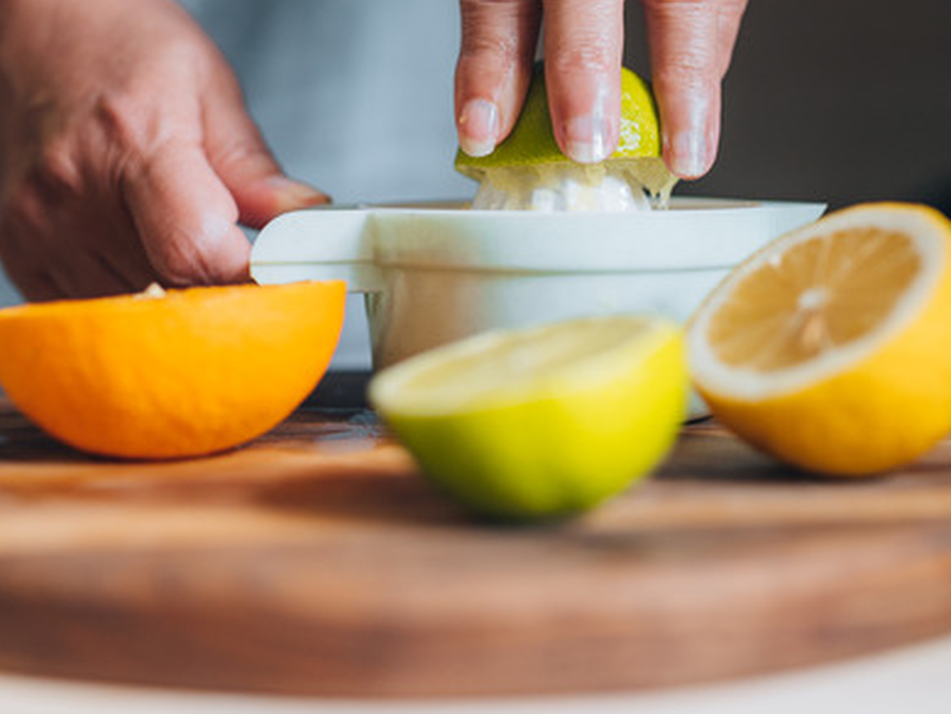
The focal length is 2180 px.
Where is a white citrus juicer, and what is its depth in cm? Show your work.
Position in the image: (514, 262)
Endpoints: (255, 277), (822, 209)
Apparent size = sqrt((822 - 255)^2 + (277 - 209)^2) = 571 px
Real size: about 13.0 cm
Distance from the camera = focal length * real size / apparent size = 2180 * 13.0 / 571 = 49.6 cm
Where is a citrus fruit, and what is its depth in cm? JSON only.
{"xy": [167, 365], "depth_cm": 44.7}
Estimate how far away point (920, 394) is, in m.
0.417
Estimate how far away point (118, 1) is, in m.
0.606
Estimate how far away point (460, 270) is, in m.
0.495
